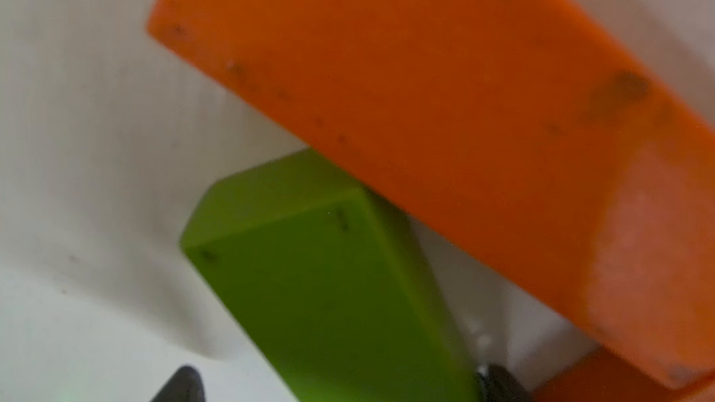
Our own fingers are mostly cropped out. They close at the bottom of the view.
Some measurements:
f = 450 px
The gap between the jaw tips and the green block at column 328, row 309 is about 3.9 centimeters.
